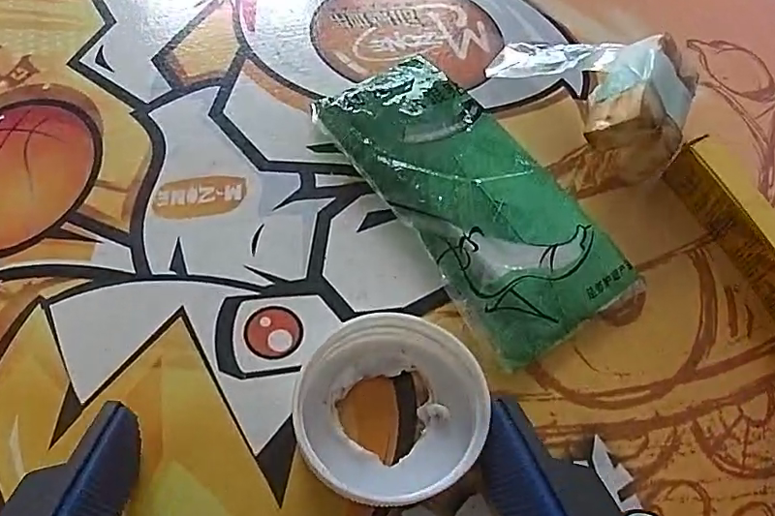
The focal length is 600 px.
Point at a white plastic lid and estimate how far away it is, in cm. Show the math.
Position in the image: (388, 344)
Opposite edges: (321, 480), (459, 341)
Apparent size = √((459 - 321)² + (480 - 341)²) = 196 px
True size ≈ 4.0 cm
Distance = focal length × true size / apparent size = 600 × 4.0 / 196 = 12.2 cm
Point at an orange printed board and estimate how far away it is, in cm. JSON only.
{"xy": [44, 177], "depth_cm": 15.6}
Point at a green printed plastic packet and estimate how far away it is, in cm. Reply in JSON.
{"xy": [528, 264], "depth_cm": 13.3}
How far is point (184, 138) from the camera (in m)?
0.16
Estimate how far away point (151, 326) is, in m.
0.14
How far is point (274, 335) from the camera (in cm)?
13.4
